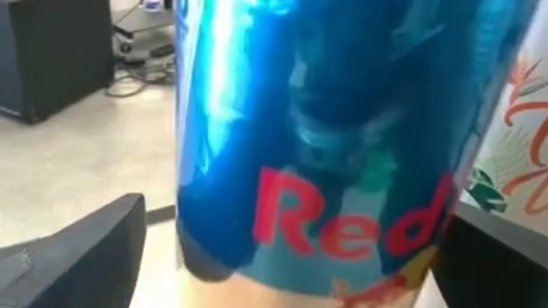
| finger-to-blue Red Bull can @ (323, 130) gap | 5.4cm |
